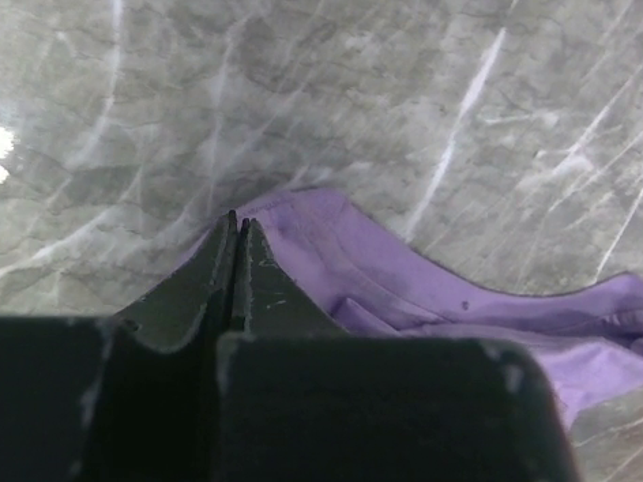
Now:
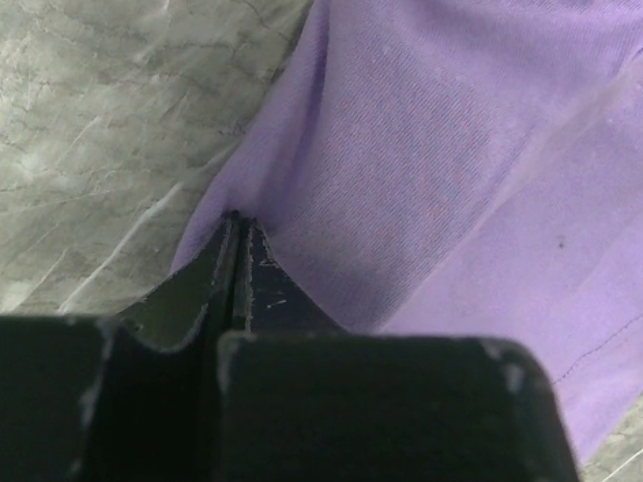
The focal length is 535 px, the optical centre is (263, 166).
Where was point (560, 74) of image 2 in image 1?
hidden
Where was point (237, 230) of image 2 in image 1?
on the gripper
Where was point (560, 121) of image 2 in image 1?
hidden
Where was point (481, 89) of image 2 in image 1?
hidden
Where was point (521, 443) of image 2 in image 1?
on the gripper
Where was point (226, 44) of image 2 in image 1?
hidden
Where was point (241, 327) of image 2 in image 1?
on the gripper
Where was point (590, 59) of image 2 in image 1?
hidden
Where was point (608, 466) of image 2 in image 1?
out of view
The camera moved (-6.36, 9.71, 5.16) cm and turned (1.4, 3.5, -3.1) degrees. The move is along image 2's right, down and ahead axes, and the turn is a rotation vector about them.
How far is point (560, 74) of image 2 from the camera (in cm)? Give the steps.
Same point in image 1: hidden, so can't triangulate
Depth ~ 13.8 cm
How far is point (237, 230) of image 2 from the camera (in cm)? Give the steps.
Same point in image 1: it moves with the camera, so can't triangulate
Depth ~ 13.2 cm
